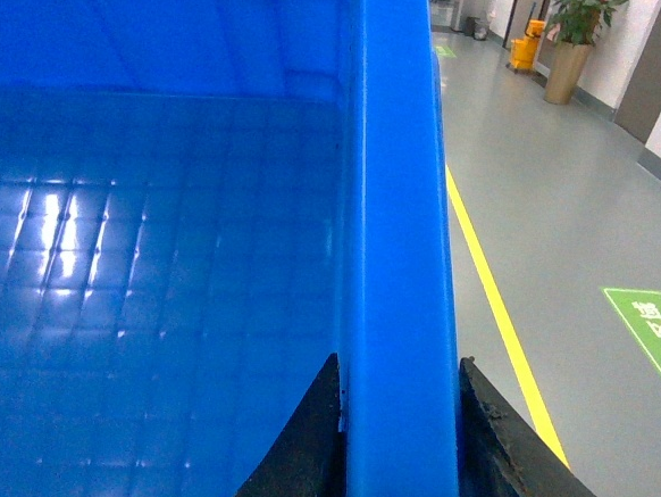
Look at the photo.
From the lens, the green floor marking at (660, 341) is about 167.9 centimetres away.
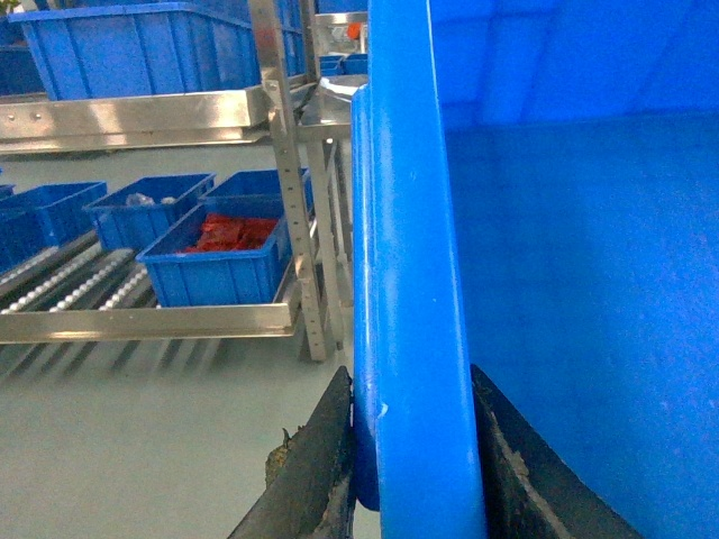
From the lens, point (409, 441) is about 7.0 centimetres away.
